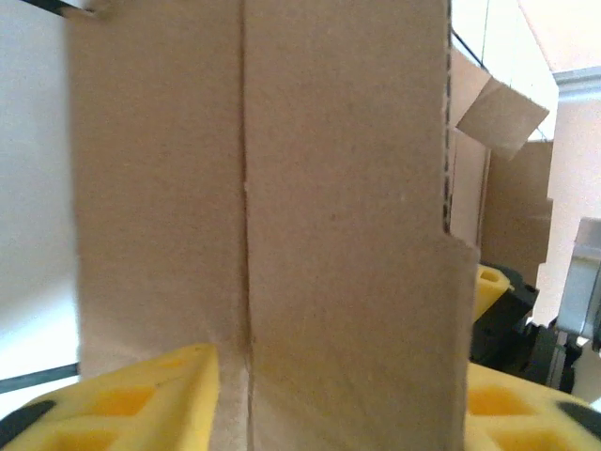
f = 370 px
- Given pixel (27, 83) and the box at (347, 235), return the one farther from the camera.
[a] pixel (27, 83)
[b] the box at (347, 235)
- [a] pixel (27, 83)
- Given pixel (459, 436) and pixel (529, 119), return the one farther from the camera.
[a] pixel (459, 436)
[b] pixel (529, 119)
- [b] pixel (529, 119)
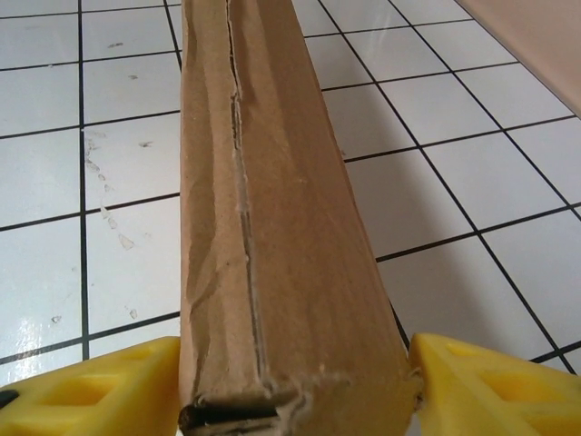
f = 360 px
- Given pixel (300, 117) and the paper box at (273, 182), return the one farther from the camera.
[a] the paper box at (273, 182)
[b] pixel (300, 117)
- [b] pixel (300, 117)
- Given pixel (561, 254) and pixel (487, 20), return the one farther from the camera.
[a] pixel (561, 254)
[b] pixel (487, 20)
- [b] pixel (487, 20)
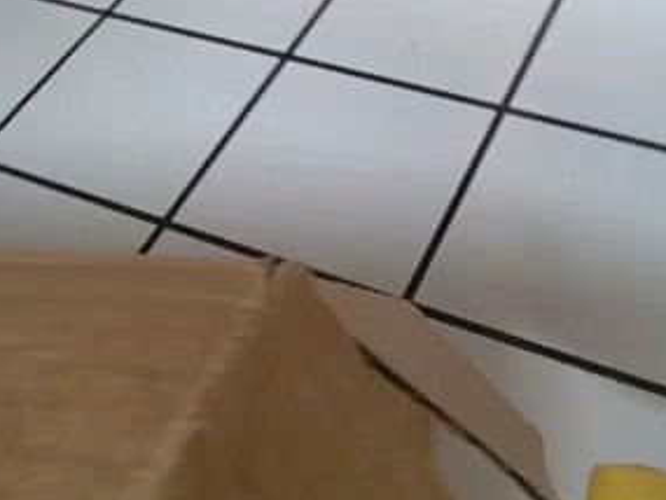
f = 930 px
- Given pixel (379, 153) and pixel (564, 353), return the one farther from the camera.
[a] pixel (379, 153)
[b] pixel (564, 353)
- [a] pixel (379, 153)
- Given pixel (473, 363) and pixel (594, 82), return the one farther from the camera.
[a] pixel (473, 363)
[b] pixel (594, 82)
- [b] pixel (594, 82)
